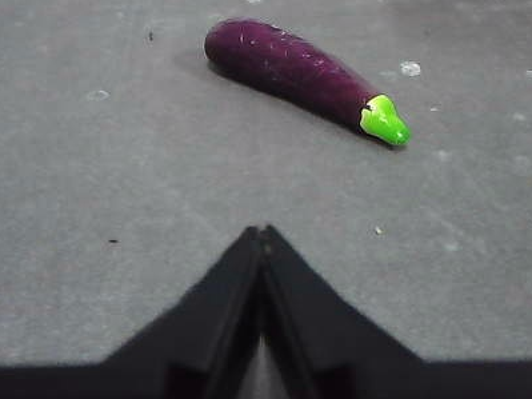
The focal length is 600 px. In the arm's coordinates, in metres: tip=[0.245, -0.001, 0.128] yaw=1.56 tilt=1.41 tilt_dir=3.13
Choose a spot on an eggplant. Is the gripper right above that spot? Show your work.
Eggplant: at (303, 76)
Where the gripper would land: below the picture
Offset right in the picture: about 0.029 m
Offset up in the picture: about 0.268 m
Picture right, in the arm's axes = (cos(yaw), sin(yaw)) = (cos(1.56), sin(1.56)) = (0.011, 1.000)
Picture up, in the arm's axes = (-sin(yaw), cos(yaw)) = (-1.000, 0.011)
Move = offset right * picture right + offset up * picture up = 0.029 * (0.011, 1.000) + 0.268 * (-1.000, 0.011) = (-0.268, 0.032) m
Goal = tip + move = (0.245, -0.001) + (-0.268, 0.032) = (-0.023, 0.031) m
Distance to move = sqrt((-0.268)^2 + 0.032^2) = 0.270 m
Lined up (within 0.02 m)? 0.270 >= 0.02, so no
